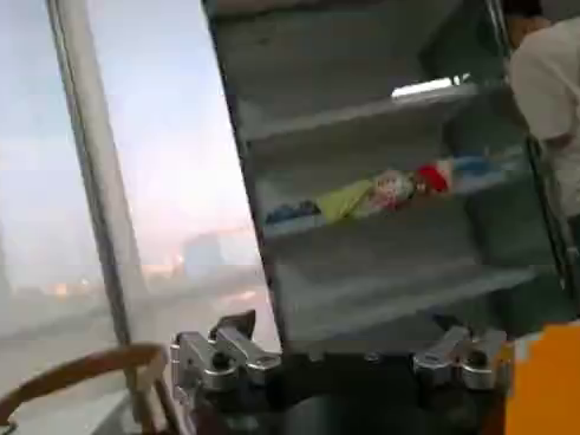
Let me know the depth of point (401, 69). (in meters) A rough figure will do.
Maybe 1.76 meters.

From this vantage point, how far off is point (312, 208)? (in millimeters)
Somewhere near 1345 millimeters.

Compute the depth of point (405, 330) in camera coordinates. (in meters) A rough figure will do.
About 1.61 meters from the camera.

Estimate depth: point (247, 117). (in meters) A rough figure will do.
1.71 meters or so.

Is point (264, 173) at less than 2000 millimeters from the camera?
Yes.

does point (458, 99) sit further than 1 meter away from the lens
Yes.

